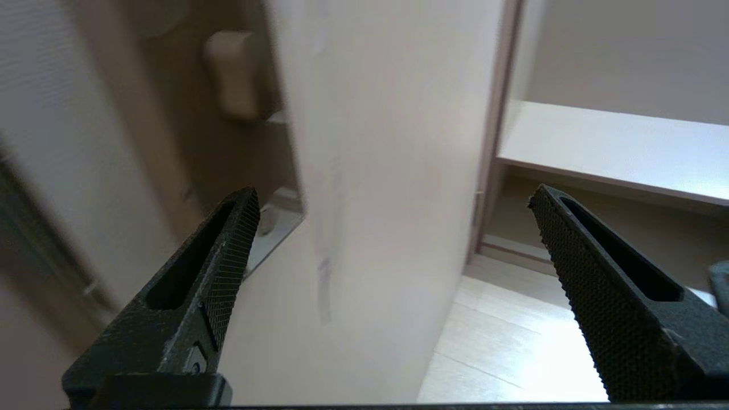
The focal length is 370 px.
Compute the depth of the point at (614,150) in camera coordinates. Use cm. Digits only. 117.0
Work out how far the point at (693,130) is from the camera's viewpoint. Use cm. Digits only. 127.9
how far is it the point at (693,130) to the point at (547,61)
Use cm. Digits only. 54.8
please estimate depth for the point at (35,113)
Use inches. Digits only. 4.6
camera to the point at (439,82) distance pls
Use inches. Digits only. 22.0
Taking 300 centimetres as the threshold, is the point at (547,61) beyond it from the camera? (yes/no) No
